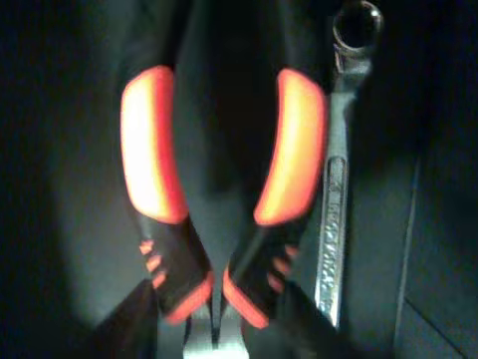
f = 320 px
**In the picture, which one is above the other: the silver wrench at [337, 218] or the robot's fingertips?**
the silver wrench at [337, 218]

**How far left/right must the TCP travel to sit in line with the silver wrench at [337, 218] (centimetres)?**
4.4 to the right

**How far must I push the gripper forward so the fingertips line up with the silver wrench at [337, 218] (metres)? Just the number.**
0.032

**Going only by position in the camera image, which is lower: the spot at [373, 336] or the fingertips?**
the spot at [373, 336]

